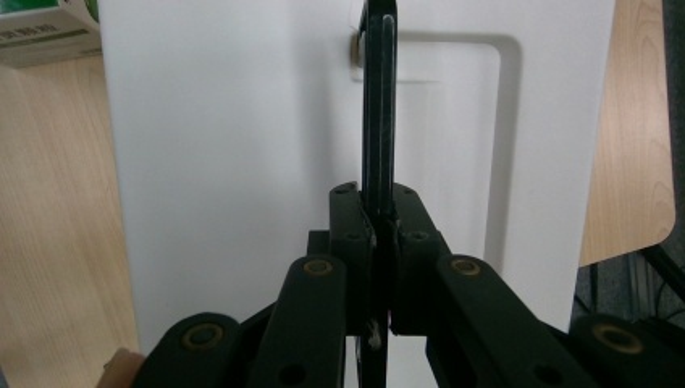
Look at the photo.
Prompt: Please report the distance between the lens and the green box at (44, 25).
[A] 18.6 centimetres [B] 39.7 centimetres [C] 180.7 centimetres [D] 84.7 centimetres
Response: [A]

Prompt: Relative to the camera, is point (97, 159) nearer than point (538, 143)?
[A] No [B] Yes
Response: [A]

Prompt: distance from camera to point (545, 178)?
[A] 11.5 centimetres [B] 17.8 centimetres
Response: [B]

Prompt: Is point (189, 152) nearer to the camera than point (372, 92), or the other way round?
[A] point (189, 152) [B] point (372, 92)
Response: [B]

